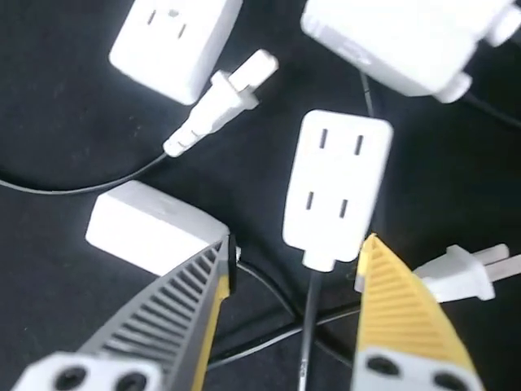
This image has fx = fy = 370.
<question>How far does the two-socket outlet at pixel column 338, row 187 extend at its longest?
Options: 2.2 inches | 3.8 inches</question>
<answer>2.2 inches</answer>
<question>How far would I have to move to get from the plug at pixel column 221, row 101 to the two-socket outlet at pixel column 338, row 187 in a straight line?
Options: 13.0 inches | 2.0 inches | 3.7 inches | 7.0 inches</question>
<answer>2.0 inches</answer>
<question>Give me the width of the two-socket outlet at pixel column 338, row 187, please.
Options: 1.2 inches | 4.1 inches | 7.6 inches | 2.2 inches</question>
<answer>1.2 inches</answer>
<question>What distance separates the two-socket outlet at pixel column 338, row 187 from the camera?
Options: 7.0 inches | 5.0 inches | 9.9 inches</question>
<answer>5.0 inches</answer>
